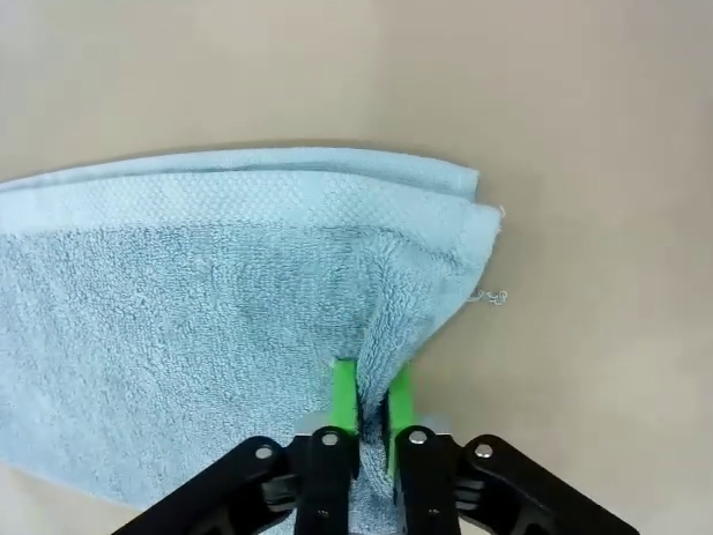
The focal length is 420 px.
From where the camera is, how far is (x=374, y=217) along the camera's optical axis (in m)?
0.123

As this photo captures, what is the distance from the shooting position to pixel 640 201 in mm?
127

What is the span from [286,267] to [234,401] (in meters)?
0.060

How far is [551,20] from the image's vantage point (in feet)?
0.366

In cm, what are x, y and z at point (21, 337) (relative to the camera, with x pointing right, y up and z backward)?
(-17.1, -3.5, -16.2)

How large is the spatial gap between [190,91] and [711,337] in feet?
0.784

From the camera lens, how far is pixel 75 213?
0.141m

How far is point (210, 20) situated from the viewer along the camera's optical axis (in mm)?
121

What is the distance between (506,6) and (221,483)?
16.0 centimetres

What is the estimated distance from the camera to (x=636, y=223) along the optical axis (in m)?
0.129

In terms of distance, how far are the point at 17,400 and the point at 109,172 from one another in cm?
15.8

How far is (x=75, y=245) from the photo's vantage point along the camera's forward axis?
0.145 m

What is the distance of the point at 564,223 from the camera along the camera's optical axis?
0.133m

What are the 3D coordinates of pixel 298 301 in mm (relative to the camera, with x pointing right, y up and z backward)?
(-19, -11, -135)

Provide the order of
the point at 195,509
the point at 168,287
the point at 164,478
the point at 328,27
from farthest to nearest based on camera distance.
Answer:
the point at 164,478, the point at 168,287, the point at 328,27, the point at 195,509

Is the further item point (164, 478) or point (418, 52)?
point (164, 478)

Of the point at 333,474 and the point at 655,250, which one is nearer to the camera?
the point at 333,474

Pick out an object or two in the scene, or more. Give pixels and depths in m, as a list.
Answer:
- cloth (383, 335): 0.129 m
